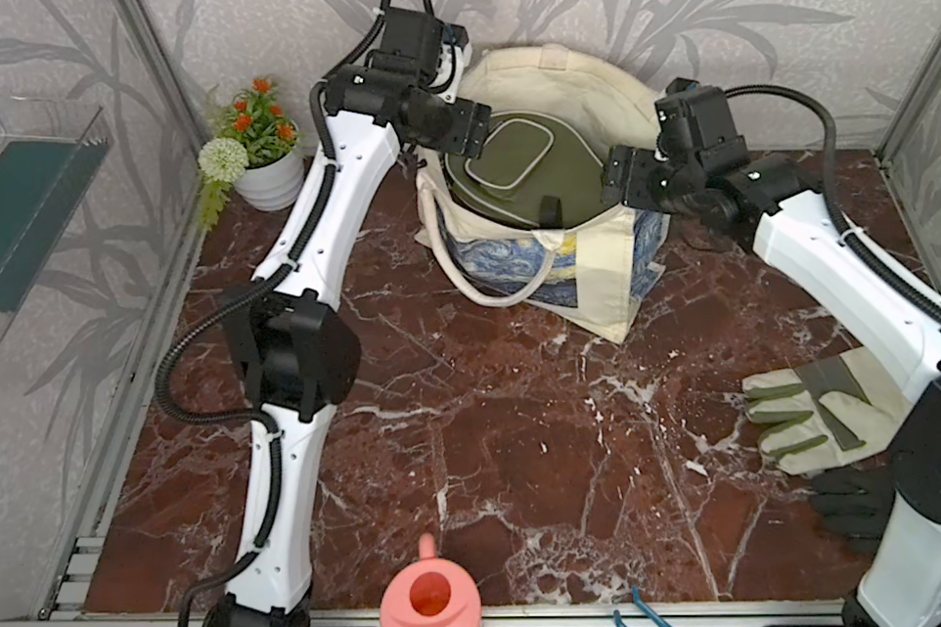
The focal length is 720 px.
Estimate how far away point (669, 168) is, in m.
0.746
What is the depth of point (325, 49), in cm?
111.1
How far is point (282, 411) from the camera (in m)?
0.621
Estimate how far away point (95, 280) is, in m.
0.974
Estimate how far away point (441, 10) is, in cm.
106.9
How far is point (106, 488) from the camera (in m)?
0.897
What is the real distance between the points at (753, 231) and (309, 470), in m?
0.446
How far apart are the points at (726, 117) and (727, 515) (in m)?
0.489
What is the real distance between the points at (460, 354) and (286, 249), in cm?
44.2
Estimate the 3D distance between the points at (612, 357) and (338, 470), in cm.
38.5
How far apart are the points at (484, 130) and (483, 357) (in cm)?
32.8
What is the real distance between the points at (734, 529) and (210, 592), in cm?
56.8
